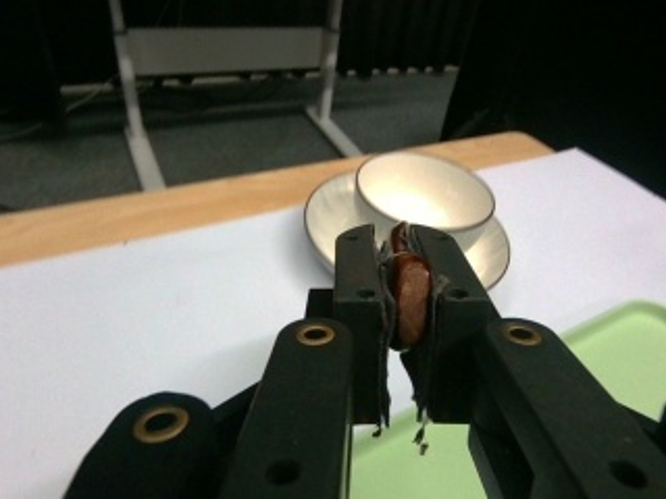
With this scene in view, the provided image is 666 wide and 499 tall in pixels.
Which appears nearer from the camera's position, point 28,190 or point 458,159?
point 458,159

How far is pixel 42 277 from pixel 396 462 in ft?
0.94

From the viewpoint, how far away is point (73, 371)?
289mm

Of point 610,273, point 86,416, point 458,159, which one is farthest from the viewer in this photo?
point 458,159

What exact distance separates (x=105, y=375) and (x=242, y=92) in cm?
203.8

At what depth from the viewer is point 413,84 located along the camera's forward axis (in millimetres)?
2496

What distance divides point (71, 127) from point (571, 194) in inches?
70.07

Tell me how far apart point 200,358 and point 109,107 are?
74.43 inches

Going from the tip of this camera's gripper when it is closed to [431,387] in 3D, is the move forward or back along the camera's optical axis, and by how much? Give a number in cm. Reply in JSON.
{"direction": "back", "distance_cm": 2.8}

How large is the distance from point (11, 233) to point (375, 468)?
1.195ft

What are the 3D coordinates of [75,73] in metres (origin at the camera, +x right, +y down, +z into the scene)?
(-1.071, -0.735, 1.916)

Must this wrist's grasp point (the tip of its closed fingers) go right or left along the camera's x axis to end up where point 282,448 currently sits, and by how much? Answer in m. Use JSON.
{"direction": "left", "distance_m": 0.020}

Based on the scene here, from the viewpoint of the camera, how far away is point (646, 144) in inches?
40.54

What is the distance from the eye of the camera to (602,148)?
1.15 m

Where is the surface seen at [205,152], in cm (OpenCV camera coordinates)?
(-47.4, -36.0, 170.0)

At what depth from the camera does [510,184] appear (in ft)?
1.75

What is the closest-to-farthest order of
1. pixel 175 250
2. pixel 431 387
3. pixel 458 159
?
pixel 431 387 < pixel 175 250 < pixel 458 159

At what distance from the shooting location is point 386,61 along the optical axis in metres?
2.48

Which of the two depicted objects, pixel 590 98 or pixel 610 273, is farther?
pixel 590 98

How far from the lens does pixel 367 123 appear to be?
6.711 feet

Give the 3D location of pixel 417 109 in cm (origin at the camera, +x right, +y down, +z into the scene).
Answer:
(42.6, -70.6, 225.6)

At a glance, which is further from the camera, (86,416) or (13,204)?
(13,204)

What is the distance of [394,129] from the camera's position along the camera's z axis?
2.03 metres

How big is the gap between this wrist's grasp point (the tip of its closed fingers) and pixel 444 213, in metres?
0.30

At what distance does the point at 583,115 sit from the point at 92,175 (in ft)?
4.95

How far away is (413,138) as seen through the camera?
1993mm

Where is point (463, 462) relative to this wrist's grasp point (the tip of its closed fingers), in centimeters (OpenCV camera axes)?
(6.5, 12.1, 15.6)
